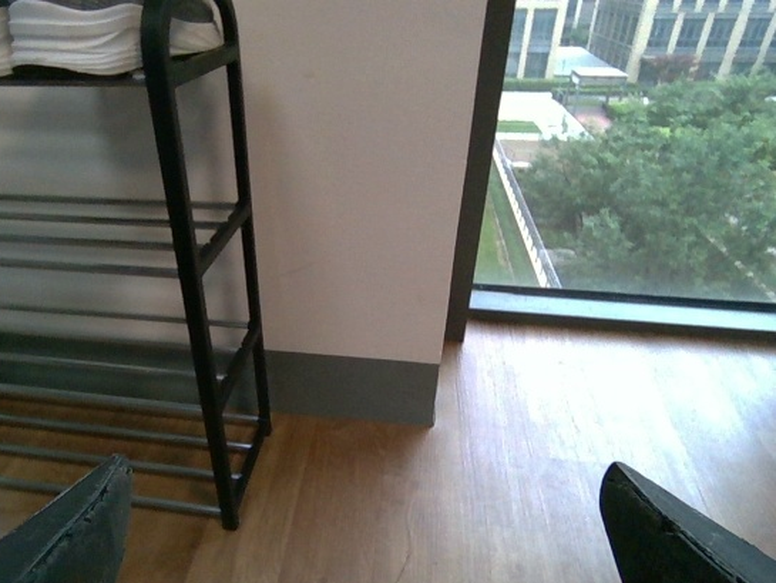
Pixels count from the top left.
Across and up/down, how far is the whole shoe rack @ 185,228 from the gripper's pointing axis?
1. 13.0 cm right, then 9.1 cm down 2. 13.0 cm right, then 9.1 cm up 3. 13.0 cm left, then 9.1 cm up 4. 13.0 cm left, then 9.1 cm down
4. 13.0 cm left, then 9.1 cm down
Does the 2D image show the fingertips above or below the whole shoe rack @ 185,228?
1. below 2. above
1. below
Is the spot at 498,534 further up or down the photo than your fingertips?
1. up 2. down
2. down
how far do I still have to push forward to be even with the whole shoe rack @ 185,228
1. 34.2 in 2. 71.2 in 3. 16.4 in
3. 16.4 in
